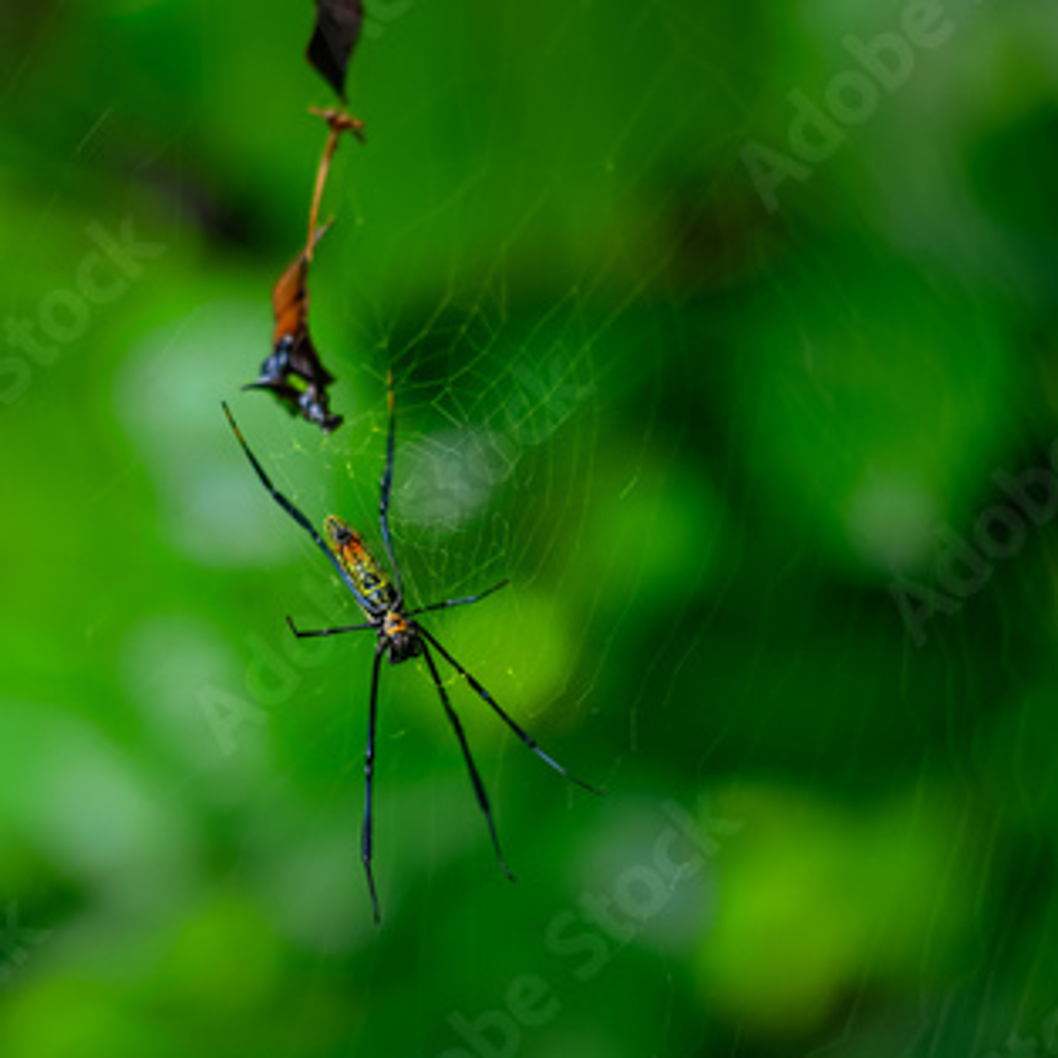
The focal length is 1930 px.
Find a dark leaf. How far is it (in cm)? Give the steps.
Position in the image: (298, 348)
Edges: (301, 416), (318, 230)
Span in pixels = sqrt((318 - 301)**2 + (416 - 230)**2) = 187 px
Actual span ~ 3.6 cm
Distance from the camera = focal length * actual span / span in pixels = 1930 * 3.6 / 187 = 37.2 cm
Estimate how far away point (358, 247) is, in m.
0.542
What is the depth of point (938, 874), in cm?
56.0
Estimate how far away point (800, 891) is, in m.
0.554
